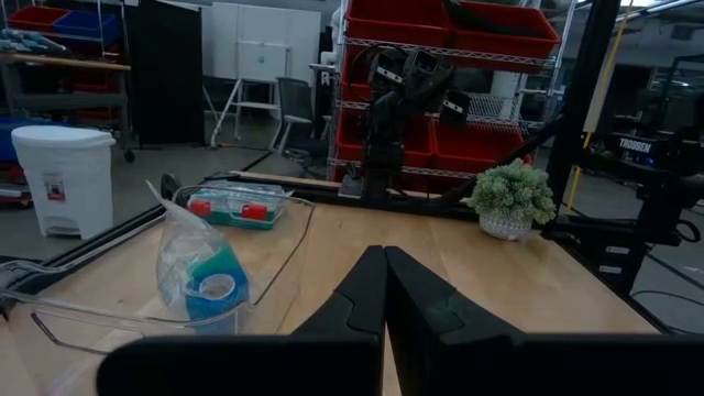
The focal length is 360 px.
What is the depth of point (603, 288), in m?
0.526
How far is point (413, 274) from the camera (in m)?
0.083
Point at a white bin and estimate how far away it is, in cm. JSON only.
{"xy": [62, 153], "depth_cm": 193.3}
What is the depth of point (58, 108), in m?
3.093
